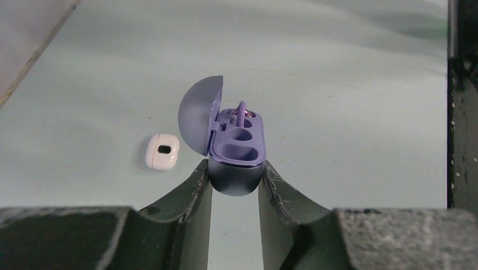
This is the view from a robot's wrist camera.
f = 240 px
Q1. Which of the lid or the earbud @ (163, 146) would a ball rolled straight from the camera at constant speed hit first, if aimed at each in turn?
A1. the lid

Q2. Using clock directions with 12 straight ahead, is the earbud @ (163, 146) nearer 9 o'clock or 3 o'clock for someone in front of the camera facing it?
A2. 3 o'clock

